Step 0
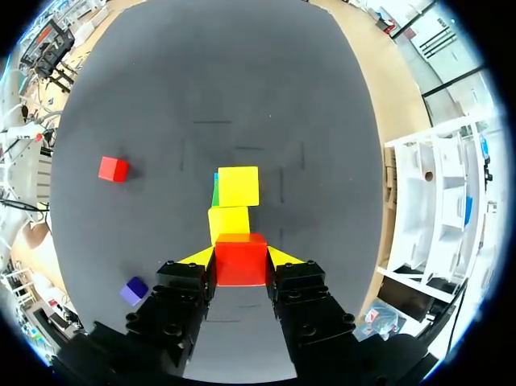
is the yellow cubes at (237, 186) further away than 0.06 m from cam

yes

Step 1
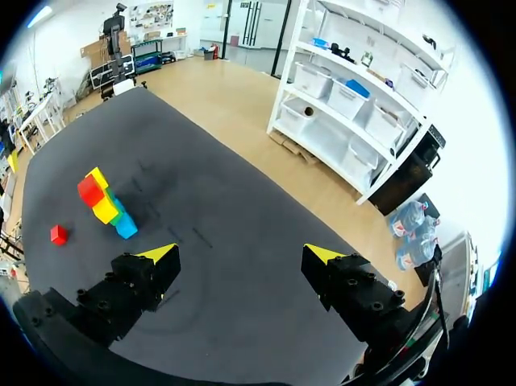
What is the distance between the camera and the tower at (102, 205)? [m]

0.173

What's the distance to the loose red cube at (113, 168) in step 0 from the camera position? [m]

0.168

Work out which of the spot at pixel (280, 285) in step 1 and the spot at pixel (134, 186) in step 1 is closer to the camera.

spot at pixel (280, 285) in step 1

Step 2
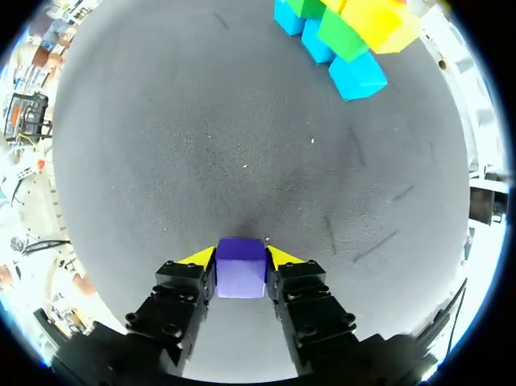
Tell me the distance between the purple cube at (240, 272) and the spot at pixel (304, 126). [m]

0.100

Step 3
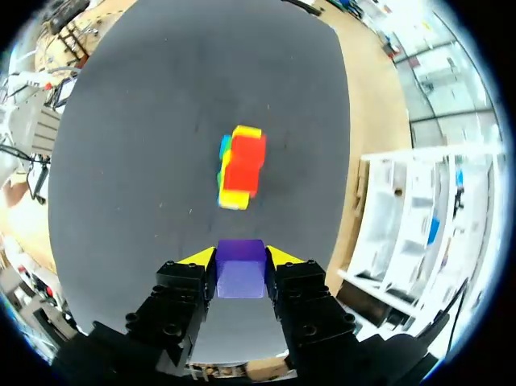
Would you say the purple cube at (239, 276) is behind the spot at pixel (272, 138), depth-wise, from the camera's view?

no

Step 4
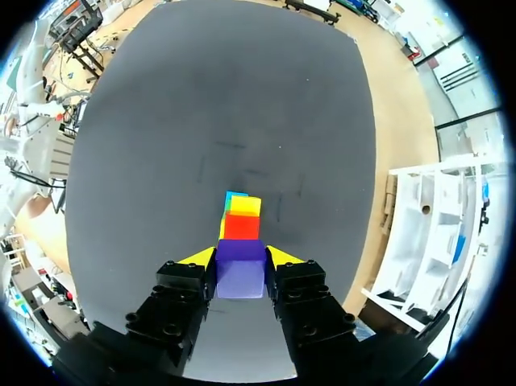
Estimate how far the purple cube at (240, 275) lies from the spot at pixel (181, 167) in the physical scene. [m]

0.203

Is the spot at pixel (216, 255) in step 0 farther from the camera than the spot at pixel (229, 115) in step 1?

no

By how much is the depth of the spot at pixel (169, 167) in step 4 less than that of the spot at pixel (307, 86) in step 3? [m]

0.062

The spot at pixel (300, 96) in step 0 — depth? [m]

0.227

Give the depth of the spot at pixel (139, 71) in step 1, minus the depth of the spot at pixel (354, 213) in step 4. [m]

1.825

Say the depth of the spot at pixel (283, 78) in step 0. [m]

0.226

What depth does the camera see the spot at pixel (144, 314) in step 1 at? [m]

0.169

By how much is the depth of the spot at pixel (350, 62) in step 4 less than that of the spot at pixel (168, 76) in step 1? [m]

1.908

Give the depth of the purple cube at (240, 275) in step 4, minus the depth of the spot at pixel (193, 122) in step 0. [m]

-0.111

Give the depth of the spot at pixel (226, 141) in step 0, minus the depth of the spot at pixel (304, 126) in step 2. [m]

0.108

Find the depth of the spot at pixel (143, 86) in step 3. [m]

0.227

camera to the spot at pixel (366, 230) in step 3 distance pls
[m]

1.159

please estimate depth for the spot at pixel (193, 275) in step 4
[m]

0.073

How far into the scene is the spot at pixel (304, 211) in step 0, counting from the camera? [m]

0.221

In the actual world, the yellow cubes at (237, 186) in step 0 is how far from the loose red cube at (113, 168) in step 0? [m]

0.170

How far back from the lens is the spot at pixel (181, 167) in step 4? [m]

0.253

